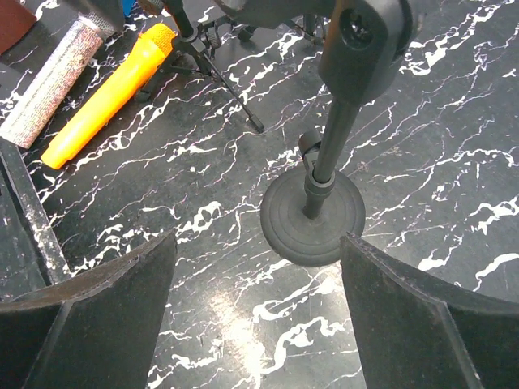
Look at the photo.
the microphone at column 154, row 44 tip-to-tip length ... 0.233 metres
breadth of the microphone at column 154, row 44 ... 0.034 metres
